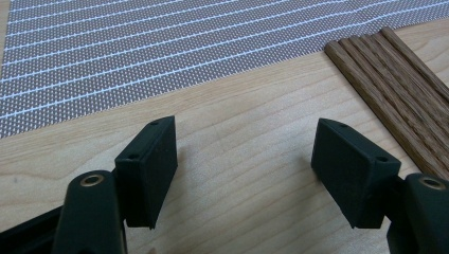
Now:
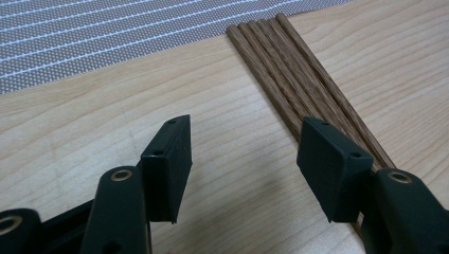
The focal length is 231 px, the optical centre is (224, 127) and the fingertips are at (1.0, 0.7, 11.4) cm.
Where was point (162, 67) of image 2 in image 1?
[256, 87]
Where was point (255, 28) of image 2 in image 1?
[360, 44]
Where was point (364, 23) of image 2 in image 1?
out of view
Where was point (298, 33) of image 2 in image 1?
[411, 50]
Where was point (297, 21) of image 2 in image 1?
[402, 36]
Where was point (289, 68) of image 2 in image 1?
[410, 92]
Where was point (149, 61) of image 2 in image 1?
[242, 80]
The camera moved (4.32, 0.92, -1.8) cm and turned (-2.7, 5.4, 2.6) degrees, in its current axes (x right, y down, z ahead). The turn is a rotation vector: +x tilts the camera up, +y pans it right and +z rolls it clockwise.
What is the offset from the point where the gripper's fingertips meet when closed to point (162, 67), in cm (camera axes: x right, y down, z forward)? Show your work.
In image 1: (256, 87)
Lens distortion: small
Without the rotation = (256, 87) rotated by (2.7, -5.4, -2.6) degrees = (232, 75)
Disparity in x = 232 − 162 = 70 px
Pixels from centre = 232 − 224 = 8 px
Depth = (focal length × move right − pixels from centre × move ahead) ÷ disparity = (231 × 4.32 − 8 × (-1.8)) ÷ 70 = (997.92 − (-14.4)) ÷ 70 = 1012.32 ÷ 70 = 14.5 cm
Right of the camera = (x − centre x) × depth ÷ focal length = (162 − 224) × 14.5 ÷ 231 = -3.9 cm
Down from the camera = (y − centre y) × depth ÷ focal length = (67 − 127) × 14.5 ÷ 231 = -3.8 cm
Offset = (right, down, depth) − fingertips = (-3.9, -3.8, 14.5) − (1.0, 0.7, 11.4) = (-4.9, -4.5, 3.1) cm
Would closing now pinch that exact spot? no
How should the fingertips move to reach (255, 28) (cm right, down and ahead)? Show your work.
In image 1: (360, 44)
Lens distortion: small
Without the rotation = (360, 44) rotated by (2.7, -5.4, -2.6) degrees = (330, 30)
Disparity in x = 330 − 255 = 75 px
Pixels from centre = 330 − 224 = 106 px
Depth = (focal length × move right − pixels from centre × move ahead) ÷ disparity = (231 × 4.32 − 106 × (-1.8)) ÷ 75 = (997.92 − (-190.8)) ÷ 75 = 1188.72 ÷ 75 = 15.8 cm
Right of the camera = (x − centre x) × depth ÷ focal length = (255 − 224) × 15.8 ÷ 231 = 2.1 cm
Down from the camera = (y − centre y) × depth ÷ focal length = (28 − 127) × 15.8 ÷ 231 = -6.8 cm
Offset = (right, down, depth) − fingertips = (2.1, -6.8, 15.8) − (1.0, 0.7, 11.4) = (1.1, -7.5, 4.4) cm
Would closing now pinch that exact spot? no
